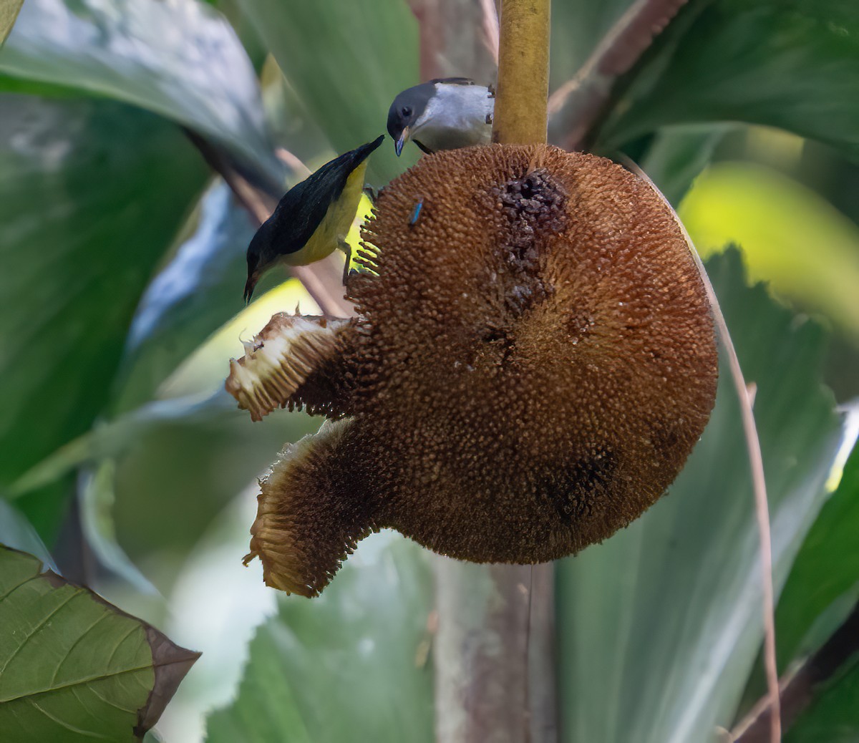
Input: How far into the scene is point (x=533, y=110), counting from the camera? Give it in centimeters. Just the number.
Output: 50.5
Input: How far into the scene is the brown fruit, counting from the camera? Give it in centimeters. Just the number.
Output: 46.6
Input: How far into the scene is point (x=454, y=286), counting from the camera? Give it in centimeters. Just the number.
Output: 47.2
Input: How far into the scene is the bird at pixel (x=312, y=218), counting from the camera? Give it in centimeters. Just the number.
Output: 55.1
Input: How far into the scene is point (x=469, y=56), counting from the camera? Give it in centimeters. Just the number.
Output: 65.4
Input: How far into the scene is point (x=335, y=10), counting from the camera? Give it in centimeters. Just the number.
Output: 66.2
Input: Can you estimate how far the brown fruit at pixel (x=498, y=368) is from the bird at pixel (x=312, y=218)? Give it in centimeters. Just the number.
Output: 12.9
